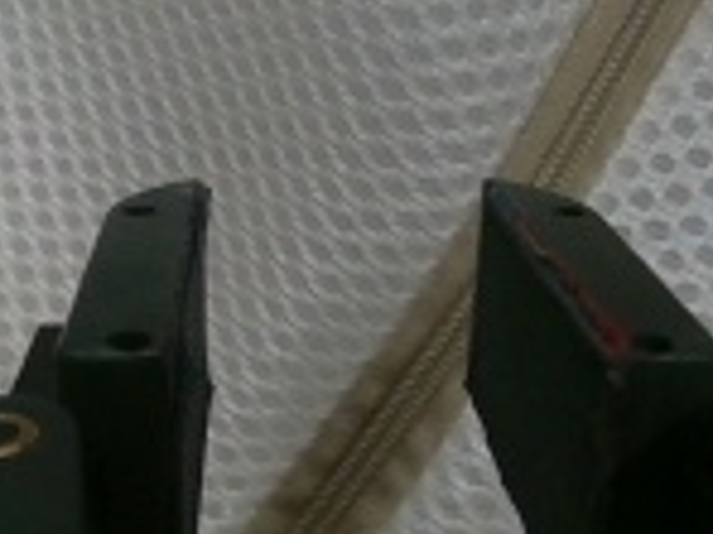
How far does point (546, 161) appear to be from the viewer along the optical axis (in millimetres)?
171

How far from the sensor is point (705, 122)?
0.573 feet

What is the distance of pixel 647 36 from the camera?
0.175m

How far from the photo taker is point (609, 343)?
0.074 metres

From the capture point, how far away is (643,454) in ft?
0.242

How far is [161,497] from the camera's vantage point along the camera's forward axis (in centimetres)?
7.6

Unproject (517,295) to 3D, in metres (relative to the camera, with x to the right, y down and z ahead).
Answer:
(0.013, 0.002, 0.089)

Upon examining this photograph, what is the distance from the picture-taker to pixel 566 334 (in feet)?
0.262

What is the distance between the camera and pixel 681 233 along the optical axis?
0.545 ft

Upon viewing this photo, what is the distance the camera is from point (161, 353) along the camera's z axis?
75 mm

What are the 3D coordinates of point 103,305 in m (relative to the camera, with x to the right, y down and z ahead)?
(-0.020, 0.003, 0.081)
